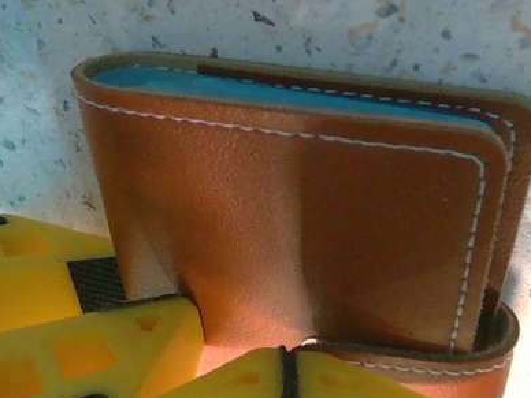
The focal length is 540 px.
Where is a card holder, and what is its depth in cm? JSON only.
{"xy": [330, 209], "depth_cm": 8.3}
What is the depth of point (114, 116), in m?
0.088
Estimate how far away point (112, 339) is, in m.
0.095
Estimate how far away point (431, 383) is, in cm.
9.2
